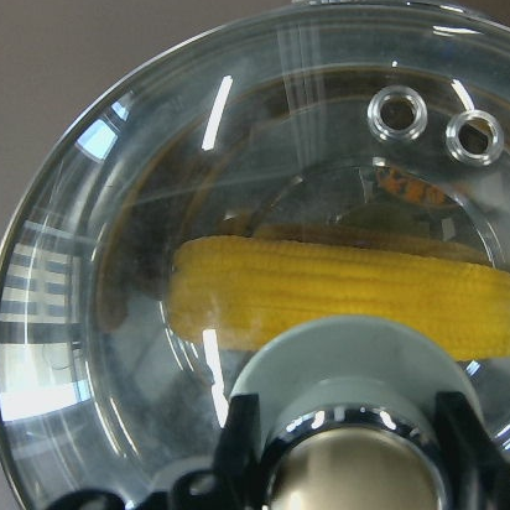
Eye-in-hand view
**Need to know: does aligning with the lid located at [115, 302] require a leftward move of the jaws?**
Yep

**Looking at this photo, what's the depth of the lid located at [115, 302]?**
The camera is 22.7 cm from the lid located at [115, 302].

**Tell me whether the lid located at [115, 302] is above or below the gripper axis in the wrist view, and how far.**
The lid located at [115, 302] is 1.7 cm up.

